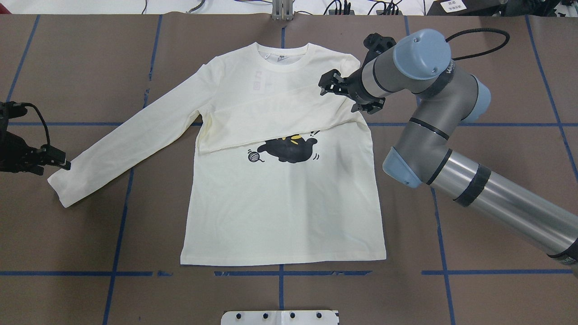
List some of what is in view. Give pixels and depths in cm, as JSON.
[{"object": "aluminium frame post", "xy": [282, 11], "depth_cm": 99.5}]
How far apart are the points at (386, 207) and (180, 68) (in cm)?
72.6
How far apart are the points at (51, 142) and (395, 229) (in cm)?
95.3
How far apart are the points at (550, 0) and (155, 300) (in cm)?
158.4
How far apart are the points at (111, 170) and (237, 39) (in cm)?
54.2
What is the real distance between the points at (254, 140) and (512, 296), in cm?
74.2
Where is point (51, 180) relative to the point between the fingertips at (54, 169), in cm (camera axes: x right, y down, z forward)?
-2.8, 3.0, 2.4
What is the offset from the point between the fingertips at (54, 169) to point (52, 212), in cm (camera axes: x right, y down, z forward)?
-0.7, 11.1, 0.1
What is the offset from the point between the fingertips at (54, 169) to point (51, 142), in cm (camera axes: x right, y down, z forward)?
-6.0, -7.2, 6.9
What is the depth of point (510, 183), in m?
0.517
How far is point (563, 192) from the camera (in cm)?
83.8
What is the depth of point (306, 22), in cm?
103.1
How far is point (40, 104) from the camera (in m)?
0.905
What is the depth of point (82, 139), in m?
0.874
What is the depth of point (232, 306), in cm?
73.0
